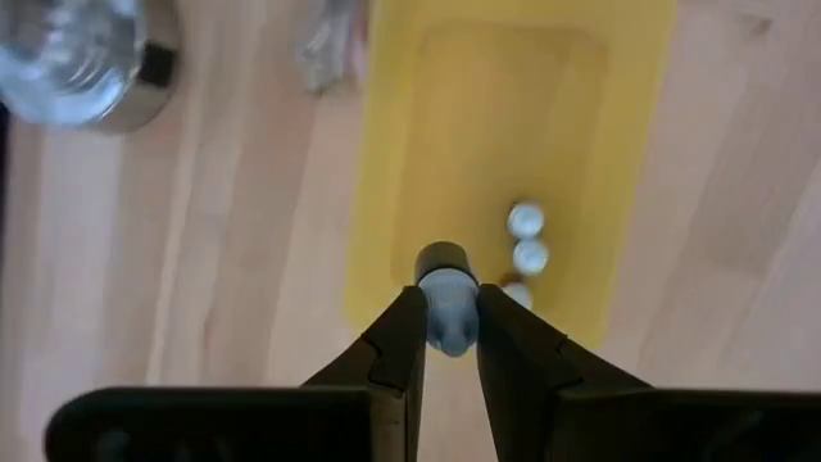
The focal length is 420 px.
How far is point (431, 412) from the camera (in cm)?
27.6
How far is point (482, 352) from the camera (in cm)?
9.2
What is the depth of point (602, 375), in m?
0.062
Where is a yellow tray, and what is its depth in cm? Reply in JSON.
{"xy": [515, 82], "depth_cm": 23.7}
